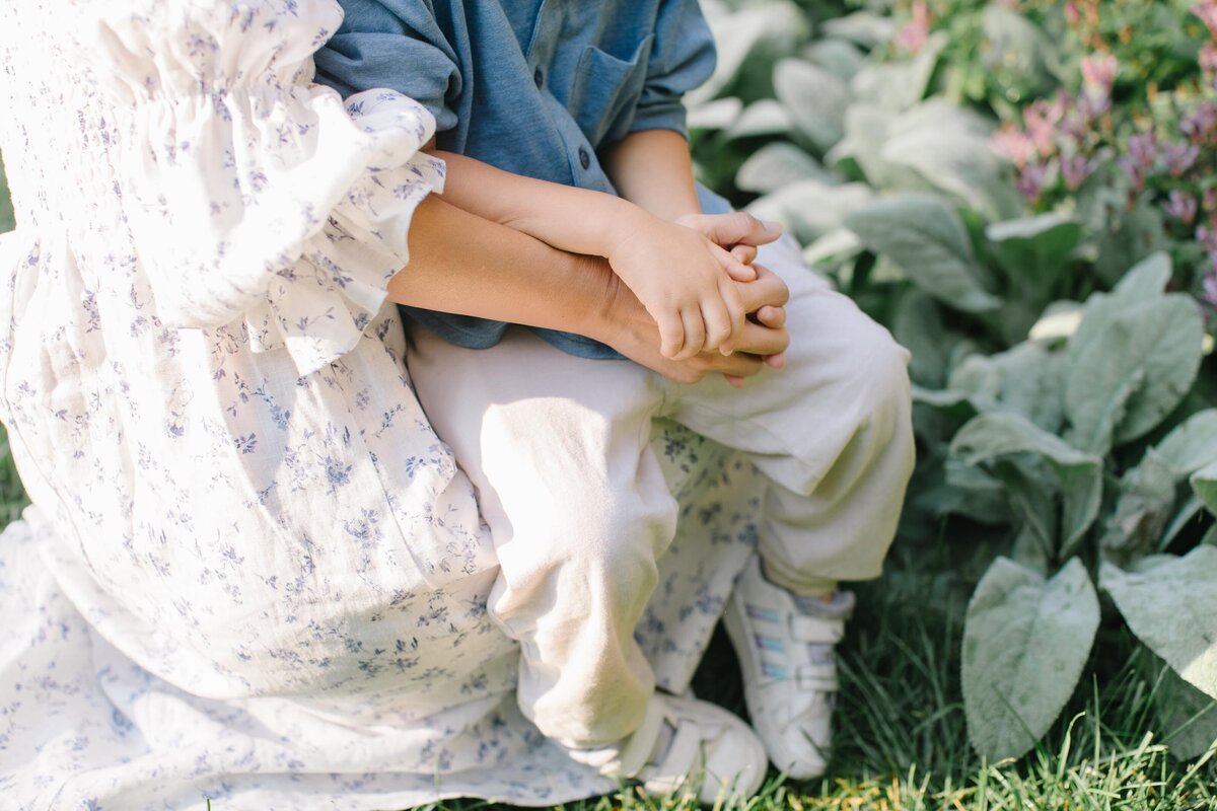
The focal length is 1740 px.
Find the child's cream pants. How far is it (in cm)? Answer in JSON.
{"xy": [623, 501], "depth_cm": 102.0}
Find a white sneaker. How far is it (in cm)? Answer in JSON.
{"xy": [786, 668], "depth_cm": 121.1}
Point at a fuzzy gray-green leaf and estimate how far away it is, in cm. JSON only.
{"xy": [1024, 653], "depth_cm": 115.8}
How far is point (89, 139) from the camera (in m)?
0.95
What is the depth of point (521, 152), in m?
1.03
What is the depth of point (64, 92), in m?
0.95
